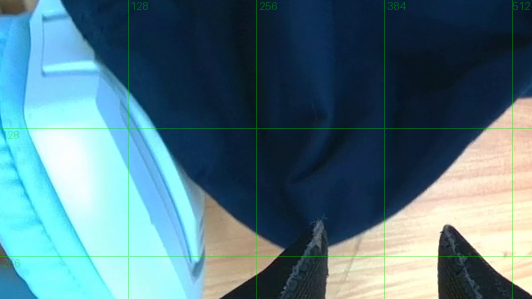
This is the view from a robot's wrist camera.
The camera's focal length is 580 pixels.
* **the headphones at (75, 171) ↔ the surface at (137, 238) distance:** 28 millimetres
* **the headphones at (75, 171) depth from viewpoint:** 178 millimetres
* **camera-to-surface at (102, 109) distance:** 178 millimetres
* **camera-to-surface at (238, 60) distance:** 254 millimetres
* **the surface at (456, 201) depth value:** 286 millimetres
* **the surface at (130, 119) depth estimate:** 190 millimetres
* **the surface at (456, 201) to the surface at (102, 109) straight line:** 184 millimetres
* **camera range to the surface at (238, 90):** 252 millimetres
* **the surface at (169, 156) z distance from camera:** 201 millimetres
